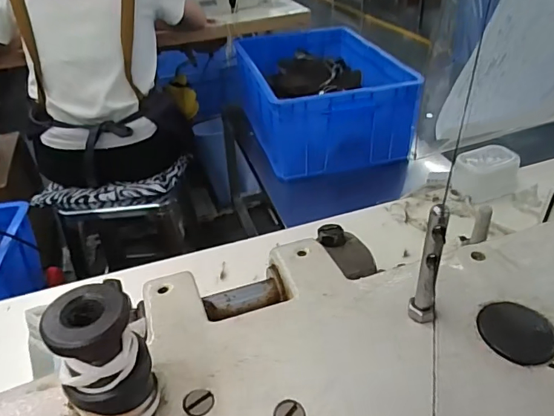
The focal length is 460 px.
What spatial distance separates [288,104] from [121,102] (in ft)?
1.263

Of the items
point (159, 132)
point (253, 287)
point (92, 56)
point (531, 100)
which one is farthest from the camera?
point (159, 132)

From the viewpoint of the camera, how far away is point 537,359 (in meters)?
0.126

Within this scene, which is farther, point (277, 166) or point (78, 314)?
point (277, 166)

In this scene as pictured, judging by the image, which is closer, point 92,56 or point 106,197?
point 92,56

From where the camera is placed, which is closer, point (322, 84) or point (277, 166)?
point (277, 166)

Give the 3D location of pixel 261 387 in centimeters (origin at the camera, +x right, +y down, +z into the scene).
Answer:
(-0.4, 4.8, 12.3)

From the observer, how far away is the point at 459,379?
121 mm

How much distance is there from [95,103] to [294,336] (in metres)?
1.030

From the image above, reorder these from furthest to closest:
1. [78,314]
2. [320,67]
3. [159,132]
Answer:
1. [320,67]
2. [159,132]
3. [78,314]

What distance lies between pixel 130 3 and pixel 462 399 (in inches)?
44.35

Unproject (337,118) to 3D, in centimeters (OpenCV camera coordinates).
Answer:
(13.9, -20.6, 106.3)

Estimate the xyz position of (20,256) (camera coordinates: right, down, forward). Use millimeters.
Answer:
(-509, 97, 914)

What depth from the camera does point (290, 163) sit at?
3.592ft

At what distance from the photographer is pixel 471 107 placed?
20.78 inches

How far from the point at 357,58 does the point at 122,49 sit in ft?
2.292

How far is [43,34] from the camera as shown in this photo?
39.45 inches

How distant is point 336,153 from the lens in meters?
1.108

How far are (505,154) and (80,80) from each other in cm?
88.6

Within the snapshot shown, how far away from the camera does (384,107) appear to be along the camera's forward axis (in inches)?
42.06

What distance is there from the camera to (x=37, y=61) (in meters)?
1.015

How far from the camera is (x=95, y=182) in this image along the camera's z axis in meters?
1.139

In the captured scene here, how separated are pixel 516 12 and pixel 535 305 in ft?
1.470
